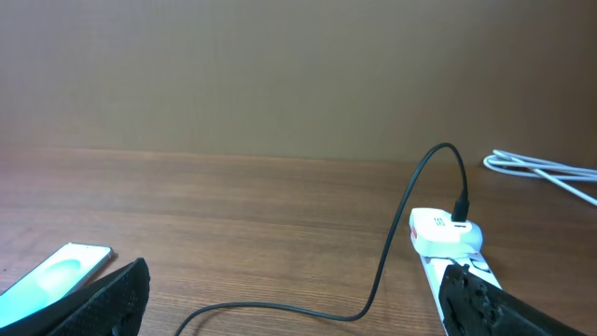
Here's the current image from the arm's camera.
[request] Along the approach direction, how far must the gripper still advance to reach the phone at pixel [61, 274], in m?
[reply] Around 0.179 meters.
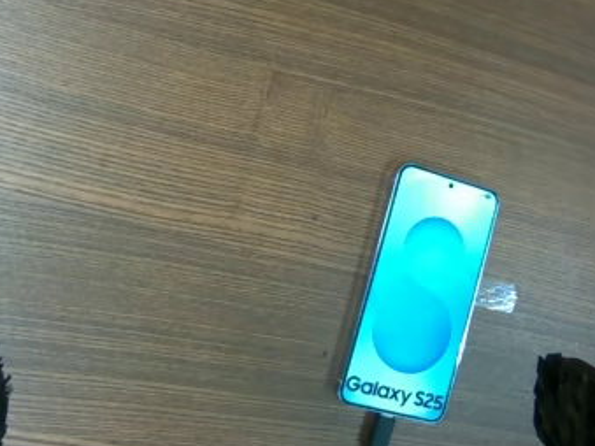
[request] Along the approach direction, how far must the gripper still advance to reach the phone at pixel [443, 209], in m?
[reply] Around 0.232 meters.
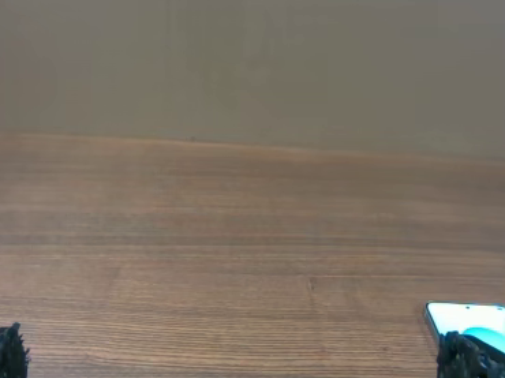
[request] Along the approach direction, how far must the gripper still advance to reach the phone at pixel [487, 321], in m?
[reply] Around 0.196 meters.
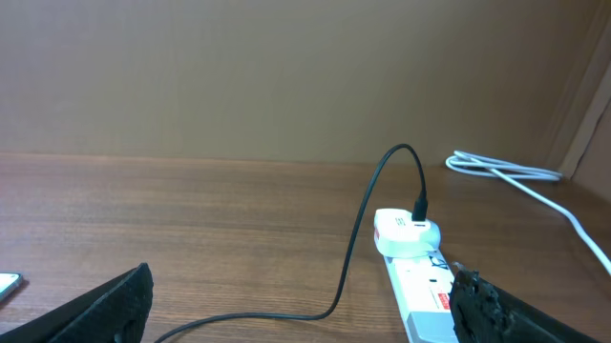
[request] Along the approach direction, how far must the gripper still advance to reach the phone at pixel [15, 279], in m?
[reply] Around 0.170 meters.
